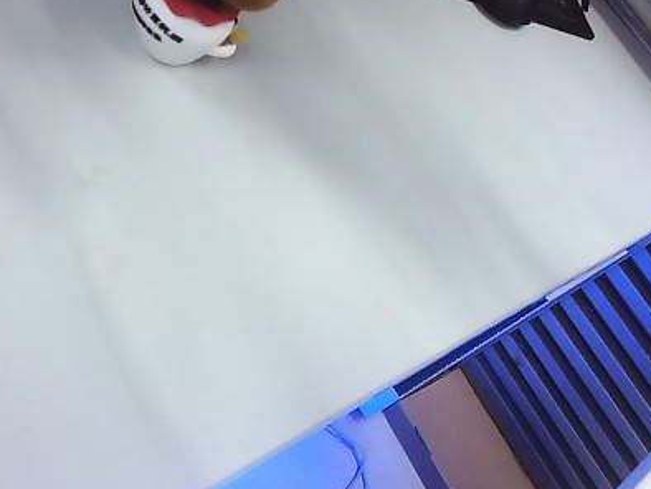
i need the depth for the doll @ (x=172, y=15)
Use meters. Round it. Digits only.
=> 0.37
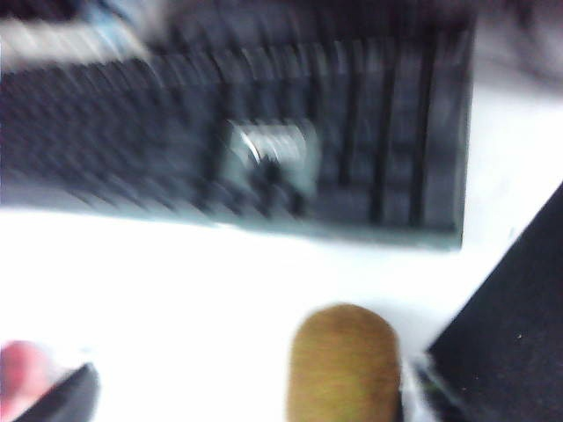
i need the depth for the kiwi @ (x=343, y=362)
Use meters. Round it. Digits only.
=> 0.17
